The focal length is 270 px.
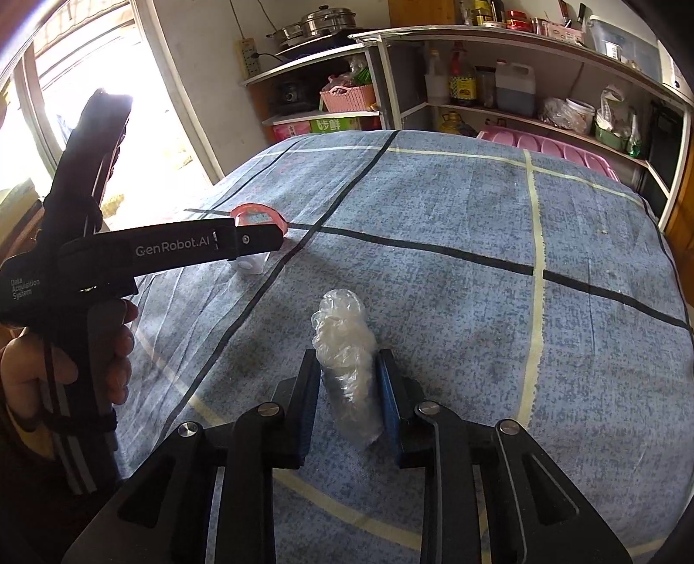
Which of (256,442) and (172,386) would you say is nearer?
(256,442)

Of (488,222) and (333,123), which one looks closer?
(488,222)

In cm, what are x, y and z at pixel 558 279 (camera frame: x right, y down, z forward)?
(12.9, -0.3, 12.7)

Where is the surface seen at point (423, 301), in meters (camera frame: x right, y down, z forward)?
(0.042, 0.011, 0.143)

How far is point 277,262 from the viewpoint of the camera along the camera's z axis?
19.3cm

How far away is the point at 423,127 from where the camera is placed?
1.007 metres

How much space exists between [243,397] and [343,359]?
66mm

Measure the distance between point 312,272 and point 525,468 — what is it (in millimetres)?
159

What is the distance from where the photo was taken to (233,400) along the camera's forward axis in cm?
12.7

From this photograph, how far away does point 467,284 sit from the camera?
14.5 centimetres

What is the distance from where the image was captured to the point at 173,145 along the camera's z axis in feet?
7.822

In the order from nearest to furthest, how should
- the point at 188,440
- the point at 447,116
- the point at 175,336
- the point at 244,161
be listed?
the point at 188,440
the point at 175,336
the point at 447,116
the point at 244,161

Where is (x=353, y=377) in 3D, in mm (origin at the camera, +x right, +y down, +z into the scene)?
(3, 38, 102)

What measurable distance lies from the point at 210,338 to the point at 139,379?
0.252 ft

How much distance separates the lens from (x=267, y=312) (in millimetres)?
163

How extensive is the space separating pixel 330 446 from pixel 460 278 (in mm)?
115

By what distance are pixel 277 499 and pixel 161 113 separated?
10.869ft

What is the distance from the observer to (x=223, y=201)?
0.302 m

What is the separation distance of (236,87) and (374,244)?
1305 millimetres

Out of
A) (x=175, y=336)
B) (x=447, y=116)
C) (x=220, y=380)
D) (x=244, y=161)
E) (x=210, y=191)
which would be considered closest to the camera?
(x=220, y=380)

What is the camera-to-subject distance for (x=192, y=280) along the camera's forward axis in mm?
205

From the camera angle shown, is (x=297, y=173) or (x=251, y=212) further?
(x=297, y=173)

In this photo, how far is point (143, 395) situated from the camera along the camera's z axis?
0.454 feet
